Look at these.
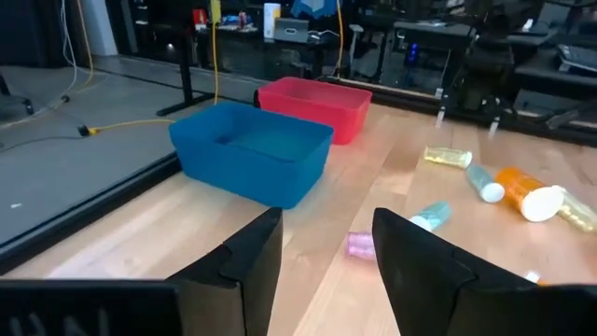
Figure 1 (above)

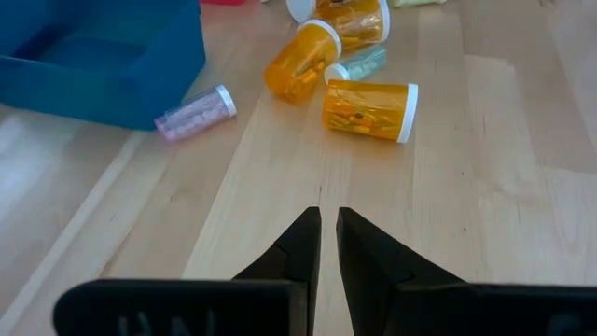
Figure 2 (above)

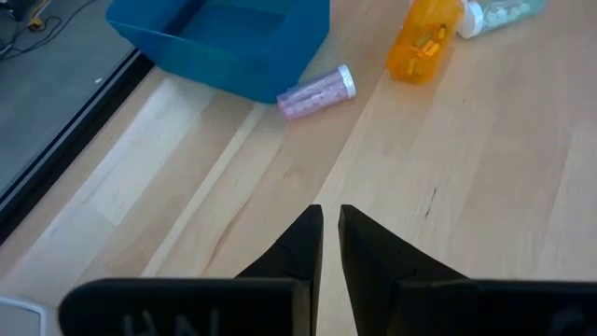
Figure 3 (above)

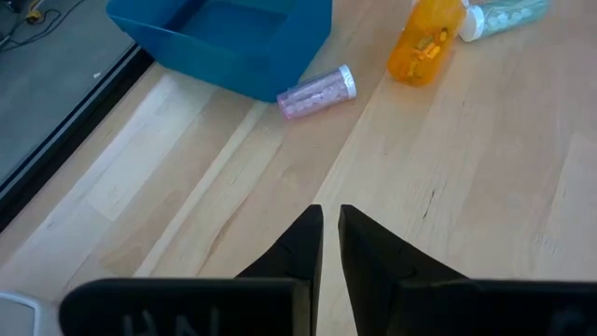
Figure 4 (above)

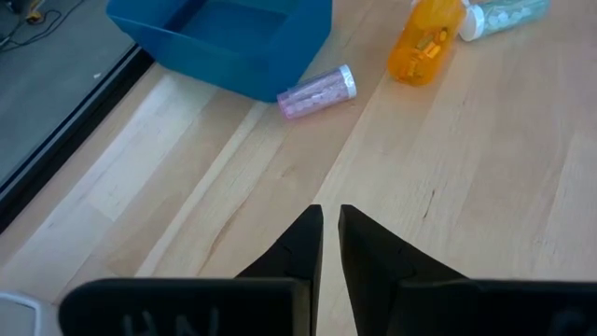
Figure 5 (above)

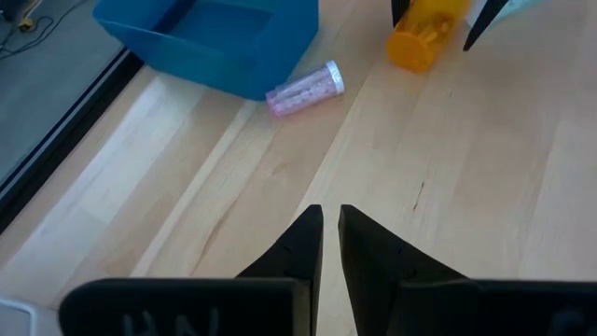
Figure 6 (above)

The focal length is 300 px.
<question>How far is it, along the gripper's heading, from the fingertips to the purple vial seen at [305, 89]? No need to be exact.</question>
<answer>157 millimeters.</answer>
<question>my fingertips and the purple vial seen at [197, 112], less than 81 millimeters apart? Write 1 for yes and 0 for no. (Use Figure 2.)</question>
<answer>0</answer>
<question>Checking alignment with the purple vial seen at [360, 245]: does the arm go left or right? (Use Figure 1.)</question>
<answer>Right.</answer>
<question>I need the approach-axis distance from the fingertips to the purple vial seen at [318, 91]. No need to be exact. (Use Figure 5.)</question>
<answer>155 millimeters.</answer>
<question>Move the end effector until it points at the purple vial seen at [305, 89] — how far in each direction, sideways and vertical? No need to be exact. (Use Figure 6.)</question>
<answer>7 millimeters to the left, 34 millimeters up.</answer>
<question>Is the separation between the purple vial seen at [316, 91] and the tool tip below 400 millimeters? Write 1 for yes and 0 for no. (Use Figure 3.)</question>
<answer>1</answer>
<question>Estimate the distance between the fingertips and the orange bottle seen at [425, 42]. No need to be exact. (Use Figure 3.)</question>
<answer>193 millimeters.</answer>
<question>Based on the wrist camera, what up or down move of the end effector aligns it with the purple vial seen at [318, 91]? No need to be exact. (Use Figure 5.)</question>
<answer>32 millimeters up.</answer>
